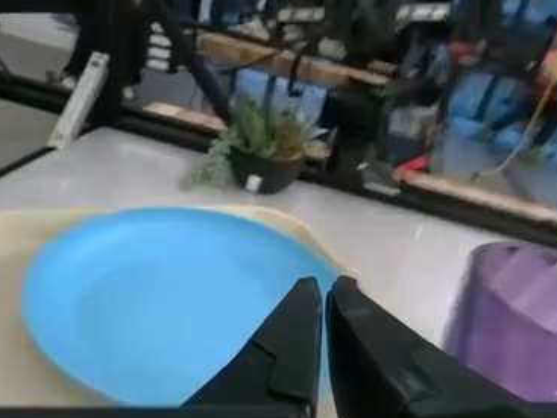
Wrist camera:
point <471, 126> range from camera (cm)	417.4
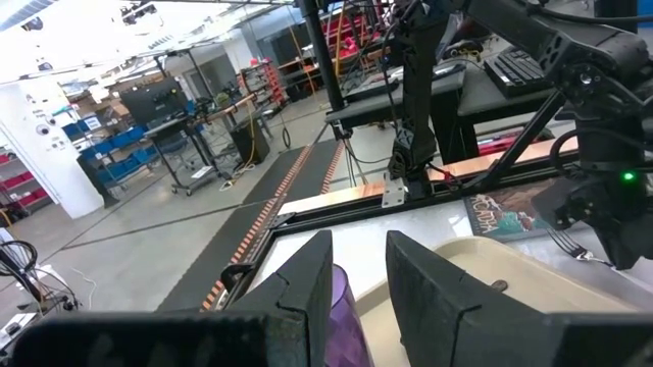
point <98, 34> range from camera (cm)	452.4
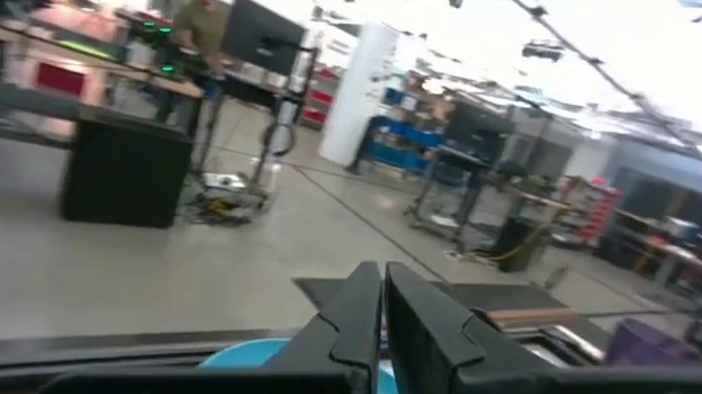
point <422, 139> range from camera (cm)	575.7
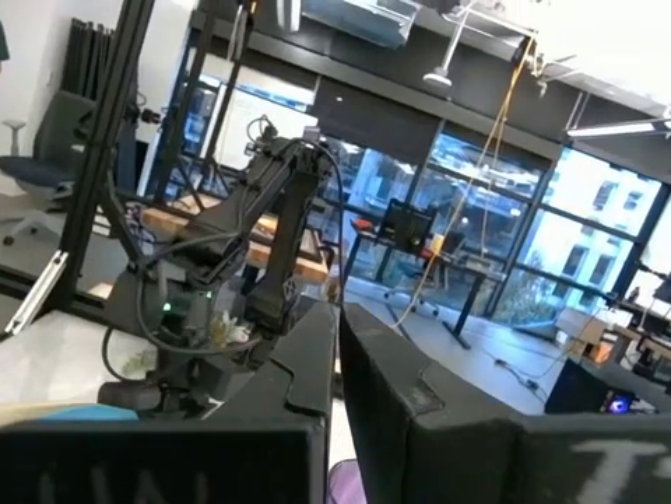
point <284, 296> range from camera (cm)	76.8
